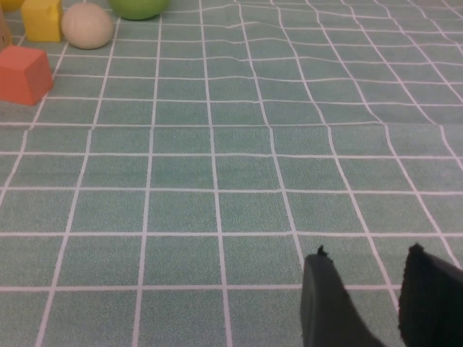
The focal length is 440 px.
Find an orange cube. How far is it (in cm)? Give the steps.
Position in the image: (18, 69)
Endpoints: (15, 102), (24, 47)
Size in pixels = √((24 - 15)² + (102 - 47)²) = 56 px
Physical size ≈ 4.9 cm
Distance = focal length × physical size / size in pixels = 440 × 4.9 / 56 = 38.5 cm
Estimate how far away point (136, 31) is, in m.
0.484
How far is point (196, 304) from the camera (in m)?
0.232
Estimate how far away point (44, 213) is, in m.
0.282
